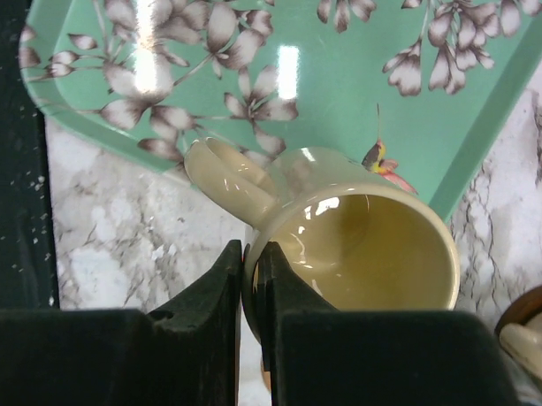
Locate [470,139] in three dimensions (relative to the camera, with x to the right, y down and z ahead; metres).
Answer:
(0.151, -0.048, 0.261)

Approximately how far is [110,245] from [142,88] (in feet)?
0.377

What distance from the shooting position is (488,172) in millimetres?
276

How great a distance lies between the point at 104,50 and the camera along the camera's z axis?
224 mm

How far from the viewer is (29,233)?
0.247 metres

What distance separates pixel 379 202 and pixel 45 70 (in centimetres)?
22.0

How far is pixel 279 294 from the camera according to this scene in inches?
3.41

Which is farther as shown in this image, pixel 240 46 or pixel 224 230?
pixel 224 230

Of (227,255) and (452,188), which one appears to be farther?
(452,188)

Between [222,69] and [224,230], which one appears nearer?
[222,69]

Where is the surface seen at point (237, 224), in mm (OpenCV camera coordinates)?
(-25, 16, 262)

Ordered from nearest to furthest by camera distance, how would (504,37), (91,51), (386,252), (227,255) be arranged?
(227,255)
(386,252)
(91,51)
(504,37)

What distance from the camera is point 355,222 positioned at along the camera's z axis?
19.1 centimetres

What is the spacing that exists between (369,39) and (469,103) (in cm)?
9.2

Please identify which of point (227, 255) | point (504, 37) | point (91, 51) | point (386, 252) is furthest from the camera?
point (504, 37)

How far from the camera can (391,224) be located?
169 mm

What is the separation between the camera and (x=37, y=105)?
21.1cm

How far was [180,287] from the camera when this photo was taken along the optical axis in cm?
26.8

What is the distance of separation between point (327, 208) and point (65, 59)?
19.2 centimetres

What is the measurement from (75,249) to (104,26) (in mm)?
155

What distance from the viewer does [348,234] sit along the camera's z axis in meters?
0.193

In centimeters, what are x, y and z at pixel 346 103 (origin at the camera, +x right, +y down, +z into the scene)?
(5.3, -7.1, 24.7)

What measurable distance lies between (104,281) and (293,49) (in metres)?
0.217
